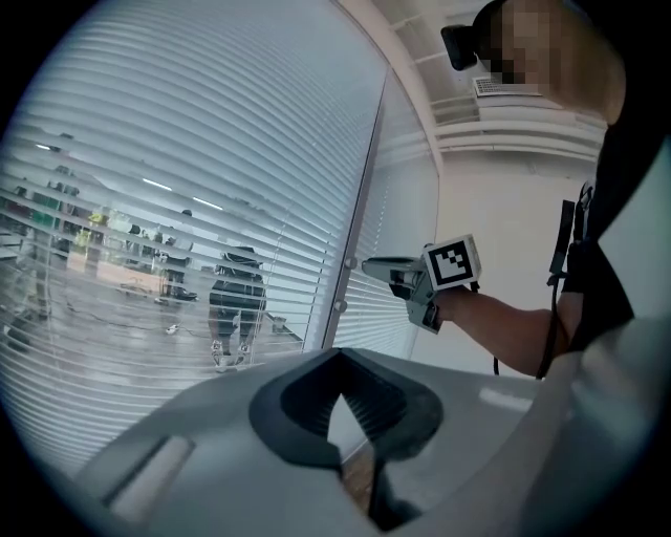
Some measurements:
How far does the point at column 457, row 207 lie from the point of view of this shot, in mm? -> 982
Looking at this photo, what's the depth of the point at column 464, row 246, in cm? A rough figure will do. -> 17
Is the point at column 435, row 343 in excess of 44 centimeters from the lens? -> yes
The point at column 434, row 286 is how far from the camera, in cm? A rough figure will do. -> 20
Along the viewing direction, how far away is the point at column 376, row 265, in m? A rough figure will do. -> 0.28
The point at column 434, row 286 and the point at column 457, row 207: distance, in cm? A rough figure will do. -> 121
